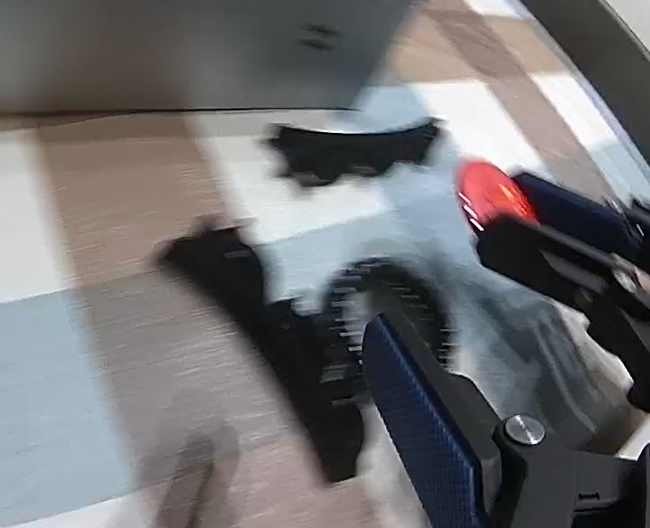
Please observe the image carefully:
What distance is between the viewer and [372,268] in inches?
8.09

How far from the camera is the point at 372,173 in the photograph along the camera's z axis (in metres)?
0.230

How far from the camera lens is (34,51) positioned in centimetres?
14.8

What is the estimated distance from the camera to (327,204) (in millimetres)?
211

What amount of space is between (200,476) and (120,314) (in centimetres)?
5.3

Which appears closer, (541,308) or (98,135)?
(98,135)

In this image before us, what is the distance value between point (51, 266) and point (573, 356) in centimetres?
21.5

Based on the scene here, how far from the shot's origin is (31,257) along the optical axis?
149mm

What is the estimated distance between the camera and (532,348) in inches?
8.80

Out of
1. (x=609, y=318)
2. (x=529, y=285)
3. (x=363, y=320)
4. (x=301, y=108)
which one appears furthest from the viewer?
(x=301, y=108)

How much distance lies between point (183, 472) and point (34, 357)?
0.052 m

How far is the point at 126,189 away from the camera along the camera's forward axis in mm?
175

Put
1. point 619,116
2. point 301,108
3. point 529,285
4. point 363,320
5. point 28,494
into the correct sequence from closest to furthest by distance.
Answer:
1. point 28,494
2. point 529,285
3. point 363,320
4. point 301,108
5. point 619,116

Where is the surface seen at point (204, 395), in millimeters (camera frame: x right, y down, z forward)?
(-33, 38, 155)

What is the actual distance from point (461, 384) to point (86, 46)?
146 mm

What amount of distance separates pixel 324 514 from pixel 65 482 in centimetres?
7.3

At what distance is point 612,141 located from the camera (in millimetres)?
363

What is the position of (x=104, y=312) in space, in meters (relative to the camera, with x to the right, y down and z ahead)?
(-0.063, 0.015, 0.153)

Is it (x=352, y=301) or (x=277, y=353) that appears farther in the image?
(x=352, y=301)

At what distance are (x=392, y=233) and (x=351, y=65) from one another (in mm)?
69

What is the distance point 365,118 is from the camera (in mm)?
247

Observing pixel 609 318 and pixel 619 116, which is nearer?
pixel 609 318

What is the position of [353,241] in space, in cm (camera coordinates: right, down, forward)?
(1.0, -0.8, 20.7)
